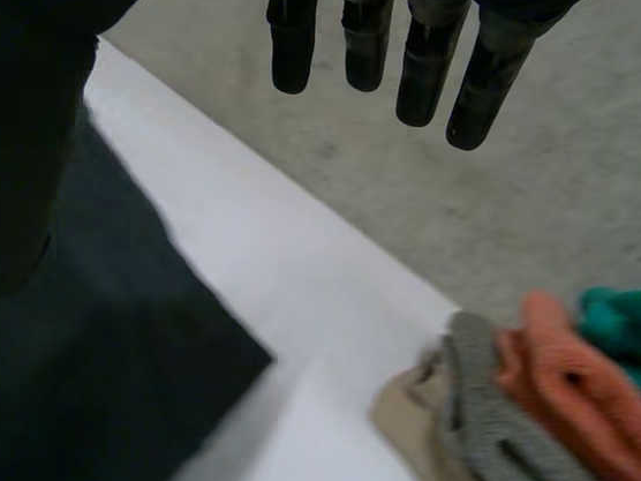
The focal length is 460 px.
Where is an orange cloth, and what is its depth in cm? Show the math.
Location: (568, 386)
Edge pixels: (558, 439), (625, 376)
Size in pixels = √((625 − 558)² + (439 − 376)²) = 92 px
Actual size ≈ 5.2 cm
Distance from the camera = focal length × actual size ÷ size in pixels = 460 × 5.2 ÷ 92 = 26.0 cm
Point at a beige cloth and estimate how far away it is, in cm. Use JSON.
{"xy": [409, 404], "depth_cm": 34.8}
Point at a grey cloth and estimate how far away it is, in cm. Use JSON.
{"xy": [537, 480], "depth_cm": 26.0}
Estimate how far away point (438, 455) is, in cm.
32.2
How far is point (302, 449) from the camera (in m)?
0.289
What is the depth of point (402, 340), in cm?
48.8
